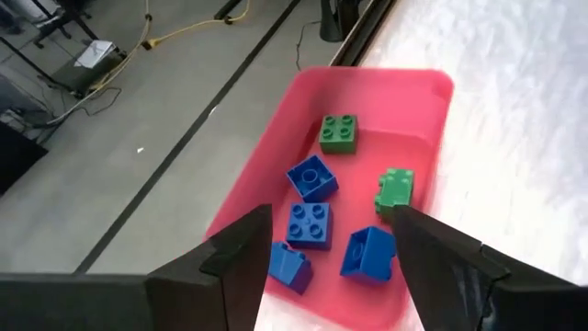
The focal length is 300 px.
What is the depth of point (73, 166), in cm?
190.4
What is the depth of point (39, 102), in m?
2.334
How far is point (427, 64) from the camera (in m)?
0.322
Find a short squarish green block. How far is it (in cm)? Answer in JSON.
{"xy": [337, 141], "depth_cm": 26.9}
